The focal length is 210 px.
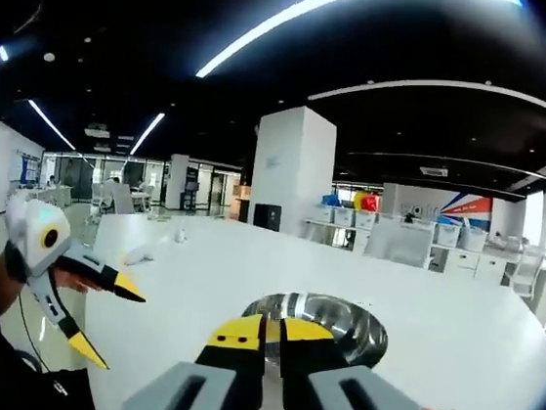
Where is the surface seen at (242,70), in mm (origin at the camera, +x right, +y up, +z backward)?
(-431, 1931, -2487)

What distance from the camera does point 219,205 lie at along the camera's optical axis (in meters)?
6.148

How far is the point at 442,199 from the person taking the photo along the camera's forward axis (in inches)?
242.05

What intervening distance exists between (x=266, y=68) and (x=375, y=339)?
119.54 inches

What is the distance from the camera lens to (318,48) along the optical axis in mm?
1863

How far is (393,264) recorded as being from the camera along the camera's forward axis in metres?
0.868

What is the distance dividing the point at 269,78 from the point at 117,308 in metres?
3.143

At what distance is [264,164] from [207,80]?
175.5 centimetres

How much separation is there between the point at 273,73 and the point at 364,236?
2.496 metres

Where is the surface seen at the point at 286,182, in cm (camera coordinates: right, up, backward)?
(21.1, 34.8, -316.8)

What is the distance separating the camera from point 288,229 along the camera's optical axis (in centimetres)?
306.5

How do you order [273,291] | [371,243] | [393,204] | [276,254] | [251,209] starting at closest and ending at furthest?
[273,291] < [276,254] < [371,243] < [251,209] < [393,204]

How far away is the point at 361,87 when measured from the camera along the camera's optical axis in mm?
2366

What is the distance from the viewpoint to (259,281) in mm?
574

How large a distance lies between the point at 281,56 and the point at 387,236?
236.6 centimetres

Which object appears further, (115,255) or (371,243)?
(371,243)

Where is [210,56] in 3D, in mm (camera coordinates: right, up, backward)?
(-825, 1996, -2131)

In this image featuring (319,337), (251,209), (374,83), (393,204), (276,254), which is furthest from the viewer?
(393,204)

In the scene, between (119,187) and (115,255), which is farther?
(119,187)

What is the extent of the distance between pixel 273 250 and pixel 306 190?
2.322 metres

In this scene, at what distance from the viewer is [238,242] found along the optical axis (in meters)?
1.039

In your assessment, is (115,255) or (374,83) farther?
(374,83)

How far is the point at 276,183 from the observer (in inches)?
129.77
